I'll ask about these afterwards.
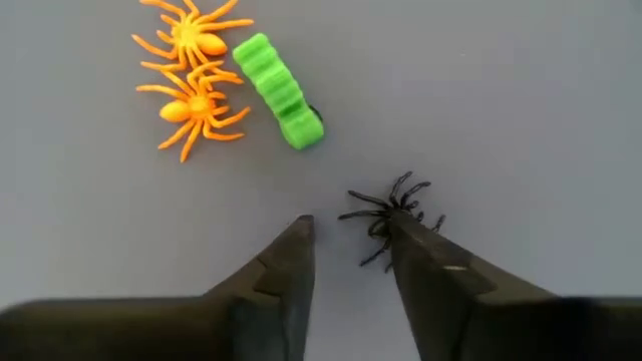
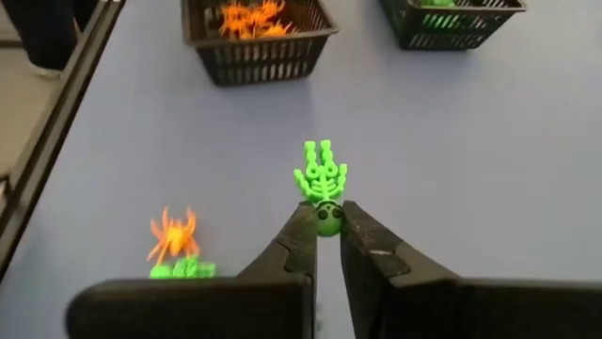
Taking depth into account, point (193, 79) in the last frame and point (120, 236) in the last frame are 14.4 cm apart.
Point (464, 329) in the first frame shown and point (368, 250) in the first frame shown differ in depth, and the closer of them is point (464, 329) in the first frame shown.
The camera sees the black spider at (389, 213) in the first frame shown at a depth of 10.6 cm.
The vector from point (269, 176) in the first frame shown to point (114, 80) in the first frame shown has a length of 5.6 cm.
